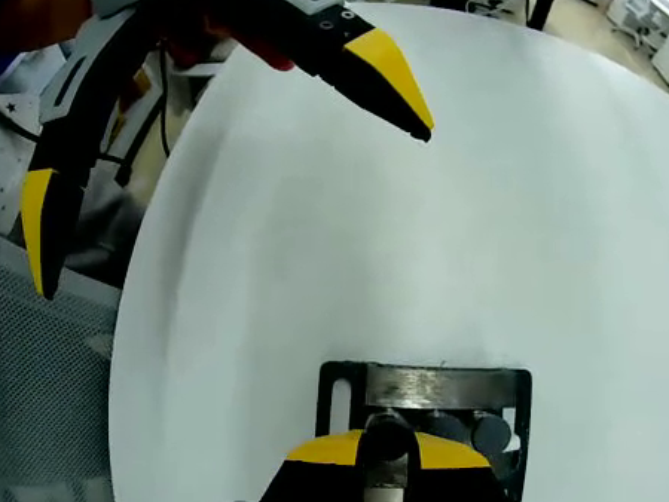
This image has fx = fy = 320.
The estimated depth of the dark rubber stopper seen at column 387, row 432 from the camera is 10.7 cm.
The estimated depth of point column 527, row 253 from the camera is 20.6 cm.
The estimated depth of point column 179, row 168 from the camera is 27.5 cm.
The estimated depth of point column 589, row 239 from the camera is 20.3 cm.
